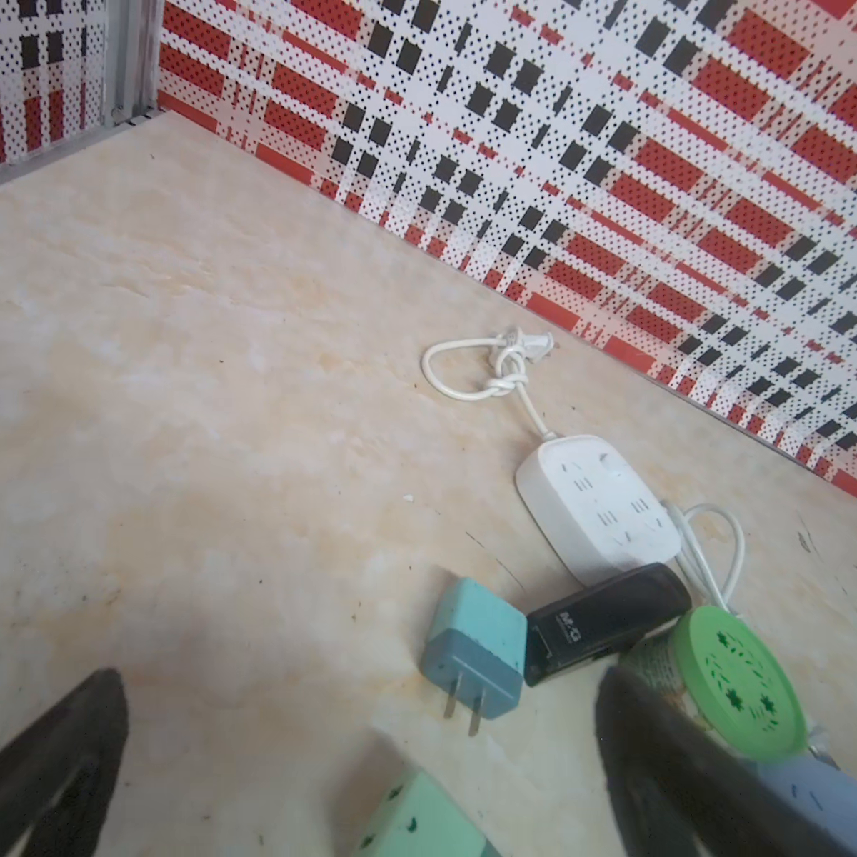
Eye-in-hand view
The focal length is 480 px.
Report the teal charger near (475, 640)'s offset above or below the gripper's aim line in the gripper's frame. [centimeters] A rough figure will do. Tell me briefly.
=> Go 10 centimetres down.
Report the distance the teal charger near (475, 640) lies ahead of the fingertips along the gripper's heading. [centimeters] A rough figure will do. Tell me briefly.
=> Around 9 centimetres forward.
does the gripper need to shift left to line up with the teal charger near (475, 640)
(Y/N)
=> N.
